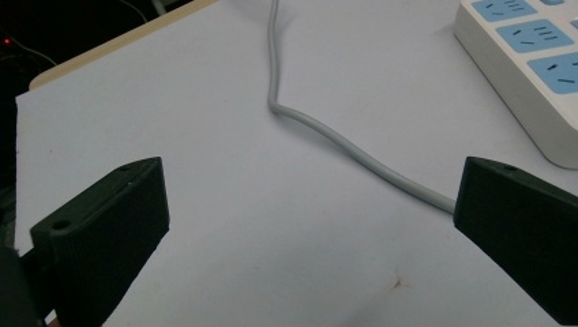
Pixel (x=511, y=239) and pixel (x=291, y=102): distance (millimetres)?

200

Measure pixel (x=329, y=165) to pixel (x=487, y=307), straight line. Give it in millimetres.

116

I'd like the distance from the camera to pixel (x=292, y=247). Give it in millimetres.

176

